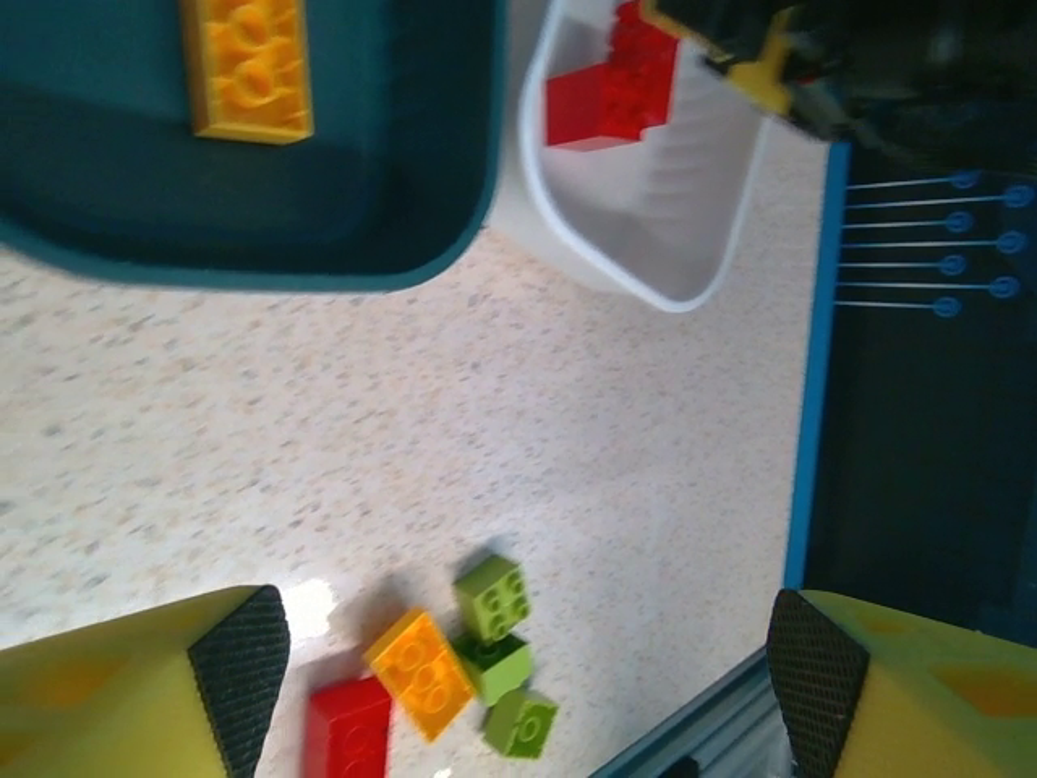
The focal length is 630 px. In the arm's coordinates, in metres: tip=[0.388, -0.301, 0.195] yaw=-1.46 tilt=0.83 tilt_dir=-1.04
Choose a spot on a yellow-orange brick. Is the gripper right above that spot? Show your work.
Yellow-orange brick: at (248, 68)
Going straight down, the gripper lands at: (166, 426)
Gap right in the image ≈ 0.026 m
Gap up in the image ≈ 0.118 m
Image right, in the arm's axes = (cos(yaw), sin(yaw)) = (cos(-1.46), sin(-1.46)) = (0.111, -0.994)
Image up, in the arm's axes = (-sin(yaw), cos(yaw)) = (0.994, 0.111)
Move = gap right × image right + gap up × image up = 0.026 × (0.111, -0.994) + 0.118 × (0.994, 0.111) = (0.120, -0.013) m
Goal = tip + move = (0.388, -0.301) + (0.120, -0.013) = (0.508, -0.314) m
Distance to move = √(0.120² + (-0.013)²) = 0.121 m
Lined up (within 0.02 m)? 0.121 ≥ 0.02, so no
